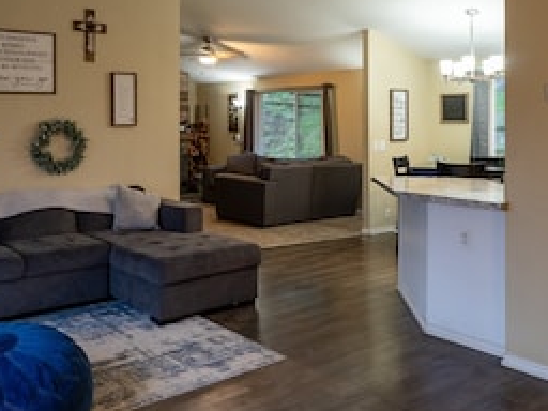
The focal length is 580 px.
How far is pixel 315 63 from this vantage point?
9650 millimetres

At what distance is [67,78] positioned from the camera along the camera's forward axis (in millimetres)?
4908

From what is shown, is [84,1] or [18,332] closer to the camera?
[18,332]

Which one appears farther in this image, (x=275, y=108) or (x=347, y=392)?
(x=275, y=108)

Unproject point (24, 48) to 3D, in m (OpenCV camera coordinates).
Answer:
(-2.14, -1.35, 4.59)

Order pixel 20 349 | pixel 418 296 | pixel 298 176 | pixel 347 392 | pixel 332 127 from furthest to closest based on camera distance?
pixel 332 127 > pixel 298 176 > pixel 418 296 > pixel 347 392 > pixel 20 349

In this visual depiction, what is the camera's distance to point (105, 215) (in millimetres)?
5044

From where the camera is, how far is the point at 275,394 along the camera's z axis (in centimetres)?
315

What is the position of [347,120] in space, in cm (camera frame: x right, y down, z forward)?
(114, -143, 980)

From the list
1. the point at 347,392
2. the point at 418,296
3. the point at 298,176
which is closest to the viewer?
the point at 347,392

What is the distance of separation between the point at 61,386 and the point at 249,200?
569 centimetres

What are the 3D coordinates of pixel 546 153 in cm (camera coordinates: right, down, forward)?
(144, -31, 345)

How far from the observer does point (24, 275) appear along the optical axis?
3954 millimetres

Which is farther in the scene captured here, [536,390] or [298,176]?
[298,176]

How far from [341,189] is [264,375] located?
5.73m

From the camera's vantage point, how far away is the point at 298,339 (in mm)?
3941

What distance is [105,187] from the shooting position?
524 cm

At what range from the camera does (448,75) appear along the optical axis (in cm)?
661

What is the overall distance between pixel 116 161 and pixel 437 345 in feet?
10.2

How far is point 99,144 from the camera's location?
17.1ft

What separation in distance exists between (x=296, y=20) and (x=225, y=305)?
15.0 feet

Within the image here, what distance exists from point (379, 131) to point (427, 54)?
1.48 meters

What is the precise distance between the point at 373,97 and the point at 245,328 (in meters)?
4.62
